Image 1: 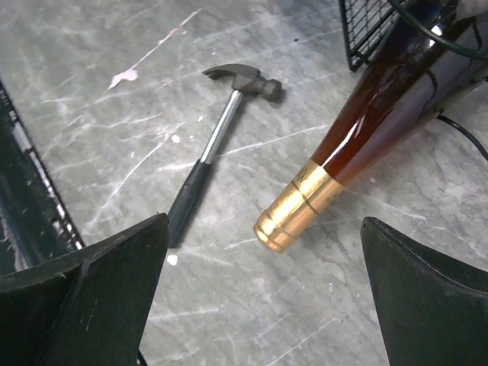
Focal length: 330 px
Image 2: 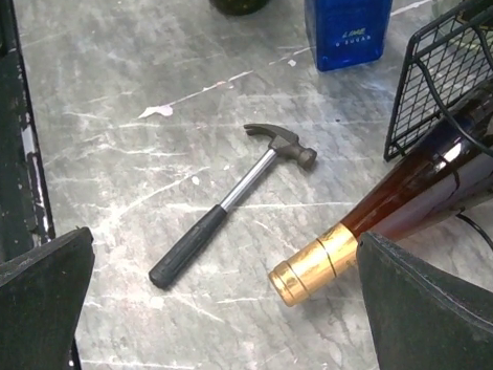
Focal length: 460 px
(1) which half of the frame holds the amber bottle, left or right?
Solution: right
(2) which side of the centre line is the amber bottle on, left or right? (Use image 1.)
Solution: right
